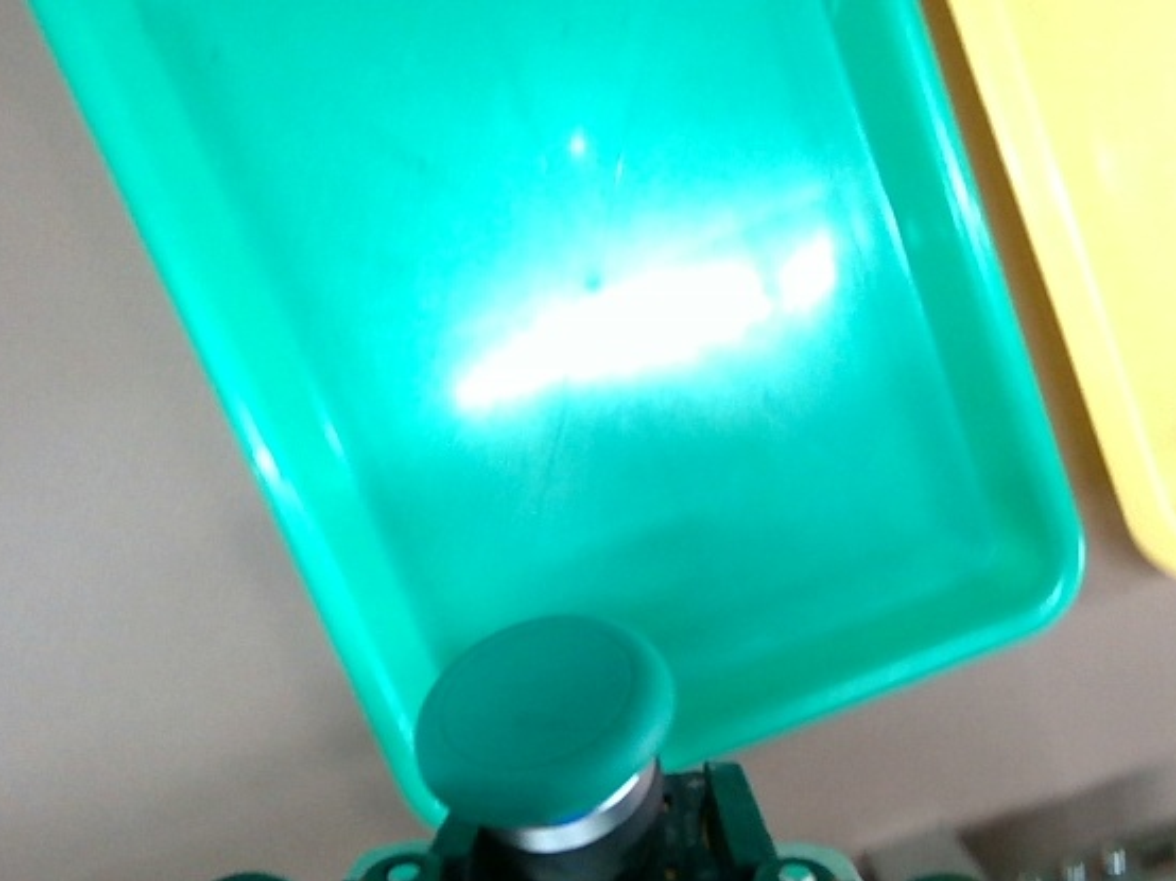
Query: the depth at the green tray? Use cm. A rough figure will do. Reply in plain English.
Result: I'd estimate 29 cm.
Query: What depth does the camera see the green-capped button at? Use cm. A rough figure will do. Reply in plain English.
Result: Around 13 cm.
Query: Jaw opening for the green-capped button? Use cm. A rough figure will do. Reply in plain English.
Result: It measures about 4 cm.
